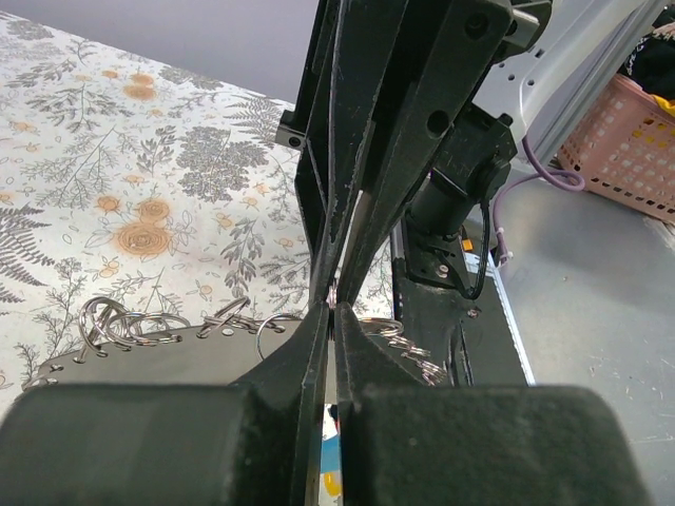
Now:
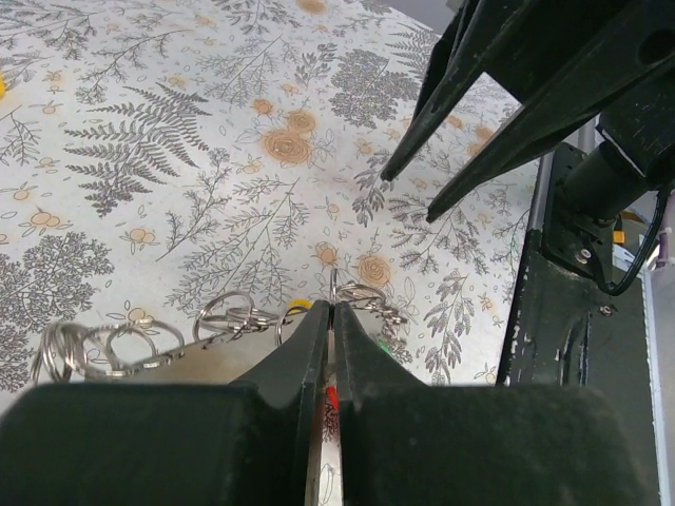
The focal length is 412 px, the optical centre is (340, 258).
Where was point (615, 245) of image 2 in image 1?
[465, 253]
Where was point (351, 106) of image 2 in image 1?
[203, 184]
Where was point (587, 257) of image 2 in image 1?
[446, 271]
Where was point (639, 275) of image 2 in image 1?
[490, 274]
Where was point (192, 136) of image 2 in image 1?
[31, 253]
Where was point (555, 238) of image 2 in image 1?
[416, 262]
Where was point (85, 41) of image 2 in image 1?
out of view
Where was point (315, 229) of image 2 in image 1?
[192, 315]
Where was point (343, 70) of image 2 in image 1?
[186, 149]
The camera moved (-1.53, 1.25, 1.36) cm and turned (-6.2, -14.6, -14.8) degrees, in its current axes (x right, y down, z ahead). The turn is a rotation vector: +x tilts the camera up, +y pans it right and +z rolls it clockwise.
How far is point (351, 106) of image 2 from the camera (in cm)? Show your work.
In image 1: (203, 184)
Lens distortion: small
With the camera's turn undone = (203, 184) rotated by (6.2, 14.6, 14.8) degrees = (338, 122)
Parallax in y = 122 − 106 = 16 px
Pixels from centre = 122 − 258 = -136 px
Depth = (focal length × move down − pixels from centre × move ahead) ÷ parallax = (412 × 1.25 − (-136) × 1.36) ÷ 16 = (515 − (-184.96)) ÷ 16 = 699.96 ÷ 16 = 43.7 cm
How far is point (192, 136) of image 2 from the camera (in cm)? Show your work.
In image 1: (31, 253)
Lens distortion: small
With the camera's turn undone = (31, 253) rotated by (6.2, 14.6, 14.8) degrees = (182, 155)
Parallax in y = 155 − 136 = 19 px
Pixels from centre = 155 − 258 = -103 px
Depth = (focal length × move down − pixels from centre × move ahead) ÷ parallax = (412 × 1.25 − (-103) × 1.36) ÷ 19 = (515 − (-140.08)) ÷ 19 = 655.08 ÷ 19 = 34.5 cm
